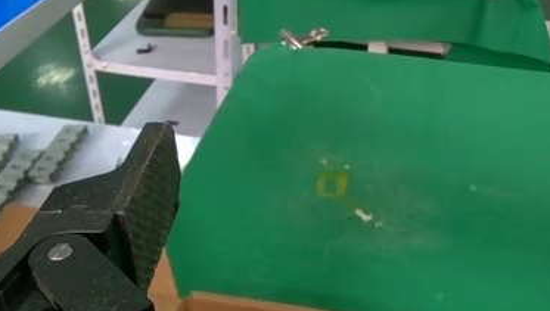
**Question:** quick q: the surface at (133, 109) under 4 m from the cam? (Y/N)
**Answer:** Y.

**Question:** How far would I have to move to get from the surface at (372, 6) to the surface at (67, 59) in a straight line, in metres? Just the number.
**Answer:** 1.32

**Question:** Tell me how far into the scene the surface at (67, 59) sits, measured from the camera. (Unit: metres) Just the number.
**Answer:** 2.32

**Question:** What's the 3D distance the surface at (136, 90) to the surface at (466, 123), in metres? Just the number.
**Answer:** 1.48

